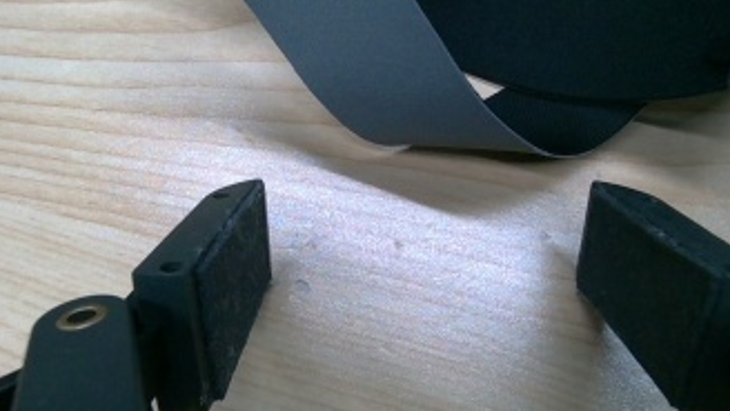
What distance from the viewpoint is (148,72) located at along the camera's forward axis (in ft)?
0.443

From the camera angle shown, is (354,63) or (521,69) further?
(521,69)

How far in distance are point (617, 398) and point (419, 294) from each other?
0.044 m

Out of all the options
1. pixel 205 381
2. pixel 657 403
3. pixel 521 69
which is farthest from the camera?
pixel 521 69

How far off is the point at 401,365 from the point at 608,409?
0.041 meters

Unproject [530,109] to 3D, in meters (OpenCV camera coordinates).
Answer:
(0.043, -0.025, 0.123)

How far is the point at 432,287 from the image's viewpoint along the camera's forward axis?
4.12 inches

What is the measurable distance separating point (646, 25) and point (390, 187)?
0.077 meters

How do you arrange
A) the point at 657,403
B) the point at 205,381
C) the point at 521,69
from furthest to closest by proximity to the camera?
1. the point at 521,69
2. the point at 657,403
3. the point at 205,381

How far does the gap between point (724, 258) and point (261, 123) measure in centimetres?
10.2

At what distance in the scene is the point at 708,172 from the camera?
115 mm

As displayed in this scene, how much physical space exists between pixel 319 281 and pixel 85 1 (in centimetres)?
11.7

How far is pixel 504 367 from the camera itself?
96 millimetres

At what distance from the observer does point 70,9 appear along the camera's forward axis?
147 mm

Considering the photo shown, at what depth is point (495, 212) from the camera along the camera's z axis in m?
0.112

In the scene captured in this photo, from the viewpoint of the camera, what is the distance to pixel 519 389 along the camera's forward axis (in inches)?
3.72

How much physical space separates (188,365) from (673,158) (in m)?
0.118

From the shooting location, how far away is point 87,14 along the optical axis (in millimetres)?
146

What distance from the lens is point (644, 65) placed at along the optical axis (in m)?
0.117

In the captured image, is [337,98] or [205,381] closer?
[205,381]

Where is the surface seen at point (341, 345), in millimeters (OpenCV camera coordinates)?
(-5, 29, 100)

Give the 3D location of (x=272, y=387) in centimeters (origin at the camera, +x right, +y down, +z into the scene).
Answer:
(-1.8, 3.6, 9.6)

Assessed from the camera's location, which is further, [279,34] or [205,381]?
[279,34]
